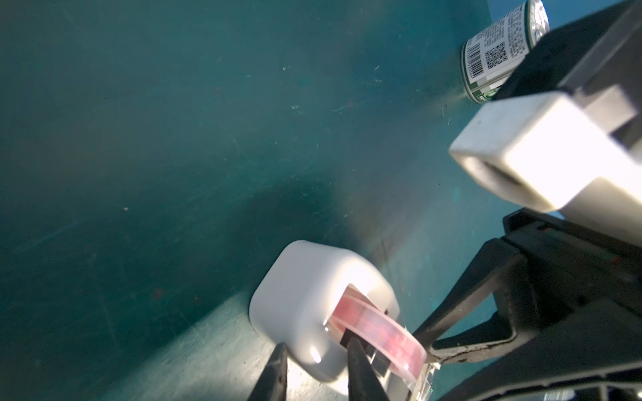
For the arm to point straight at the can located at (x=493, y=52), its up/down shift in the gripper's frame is 11.6 cm up.
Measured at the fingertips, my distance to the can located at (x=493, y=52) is 30.1 cm.
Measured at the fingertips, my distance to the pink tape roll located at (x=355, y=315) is 1.7 cm.
